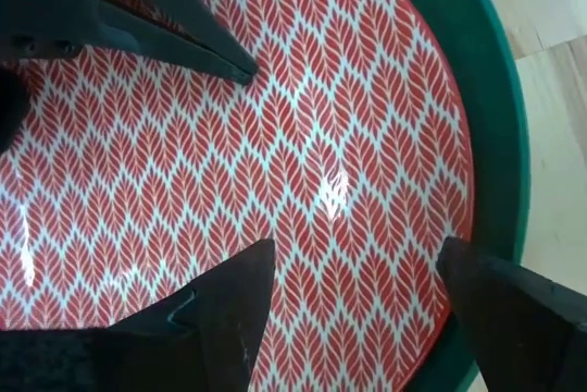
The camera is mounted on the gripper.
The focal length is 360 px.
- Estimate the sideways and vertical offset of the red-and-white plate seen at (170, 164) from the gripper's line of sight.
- 8.3 centimeters left / 1.5 centimeters up.
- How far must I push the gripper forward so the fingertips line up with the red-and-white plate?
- 5.0 centimeters.
